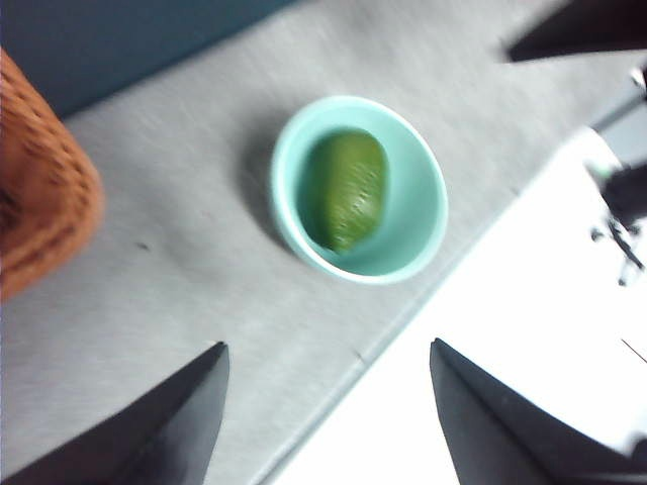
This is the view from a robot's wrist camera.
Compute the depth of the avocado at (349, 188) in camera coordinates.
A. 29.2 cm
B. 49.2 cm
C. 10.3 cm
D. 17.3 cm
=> A
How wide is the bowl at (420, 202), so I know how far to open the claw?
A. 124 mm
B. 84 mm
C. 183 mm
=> A
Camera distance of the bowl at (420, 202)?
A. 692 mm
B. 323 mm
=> B
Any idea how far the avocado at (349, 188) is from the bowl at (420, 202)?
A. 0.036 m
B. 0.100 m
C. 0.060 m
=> C
